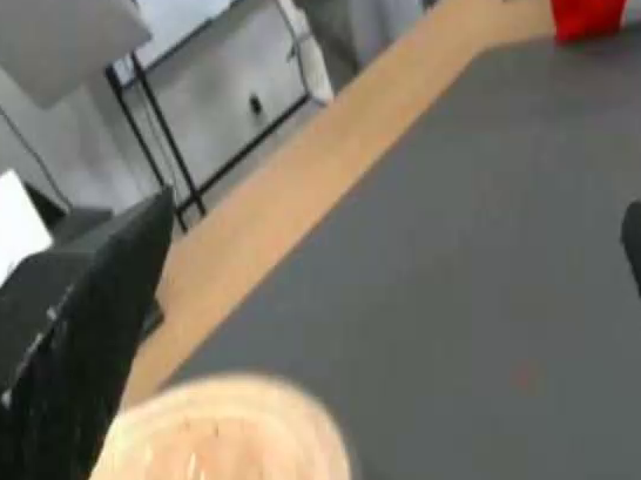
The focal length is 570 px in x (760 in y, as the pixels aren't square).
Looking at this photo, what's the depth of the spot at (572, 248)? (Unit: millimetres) 353 mm.
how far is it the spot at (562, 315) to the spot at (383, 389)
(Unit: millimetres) 114 mm.
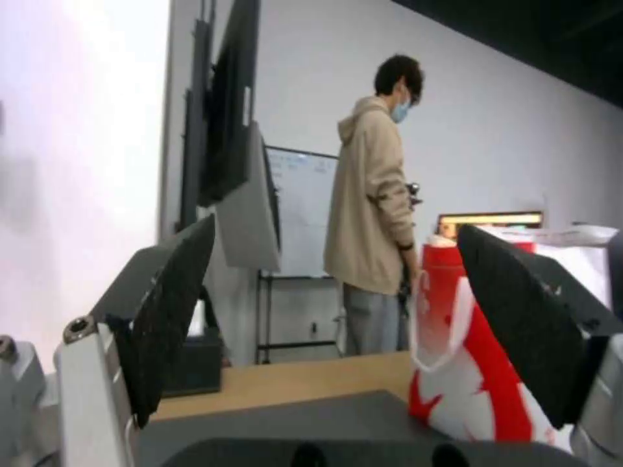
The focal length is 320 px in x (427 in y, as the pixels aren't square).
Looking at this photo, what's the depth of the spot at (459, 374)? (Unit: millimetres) 551 mm.
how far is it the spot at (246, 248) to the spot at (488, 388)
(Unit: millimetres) 1798 mm.
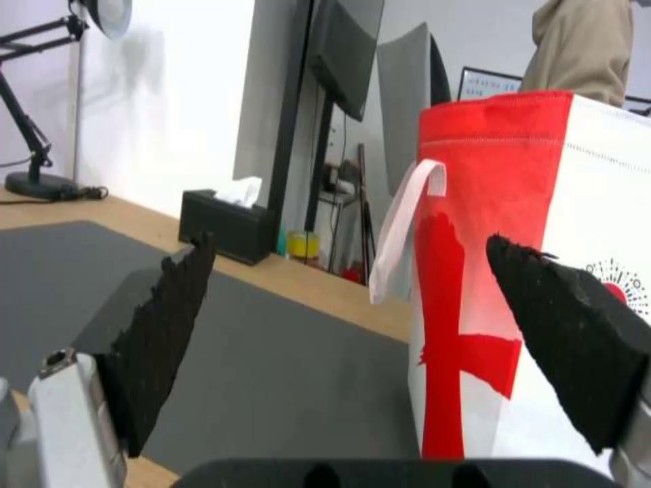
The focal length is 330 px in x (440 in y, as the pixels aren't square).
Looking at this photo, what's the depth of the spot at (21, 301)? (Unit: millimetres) 461 mm.
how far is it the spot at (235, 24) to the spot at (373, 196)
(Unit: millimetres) 2346 mm.
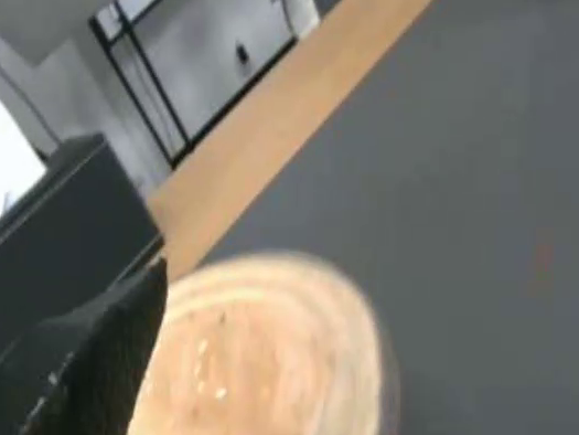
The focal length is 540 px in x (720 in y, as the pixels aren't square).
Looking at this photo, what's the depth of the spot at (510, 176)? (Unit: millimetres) 327 mm.
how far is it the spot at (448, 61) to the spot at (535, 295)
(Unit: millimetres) 261 mm.
